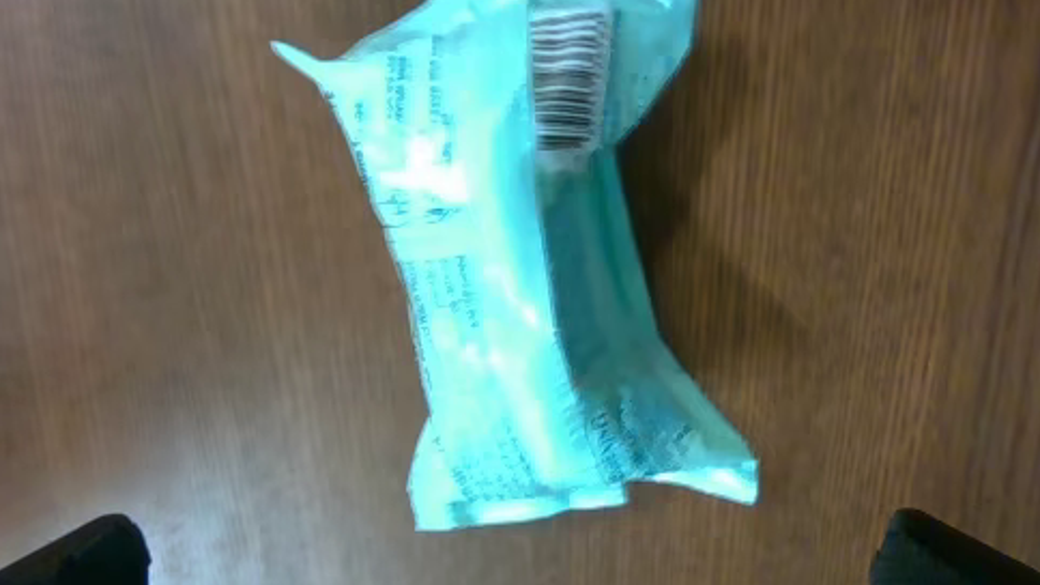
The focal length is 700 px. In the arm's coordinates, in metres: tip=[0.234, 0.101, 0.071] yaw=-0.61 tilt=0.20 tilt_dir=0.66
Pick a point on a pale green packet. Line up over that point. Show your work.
Pale green packet: pixel (570, 411)
Going straight down, the gripper lands at: (519, 433)
Gap right in the image ≈ 0.009 m
Gap up in the image ≈ 0.005 m
Image right, in the arm's axes = (cos(yaw), sin(yaw)) = (cos(-0.61), sin(-0.61)) = (0.820, -0.573)
Image up, in the arm's axes = (-sin(yaw), cos(yaw)) = (0.573, 0.820)
Move = gap right × image right + gap up × image up = 0.009 × (0.820, -0.573) + 0.005 × (0.573, 0.820) = (0.010, -0.001) m
Goal = tip + move = (0.234, 0.101) + (0.010, -0.001) = (0.244, 0.100) m
Length of the move = √(0.010² + (-0.001)²) = 0.010 m
Lined up before the move (within 0.02 m)? 0.010 < 0.02, so yes
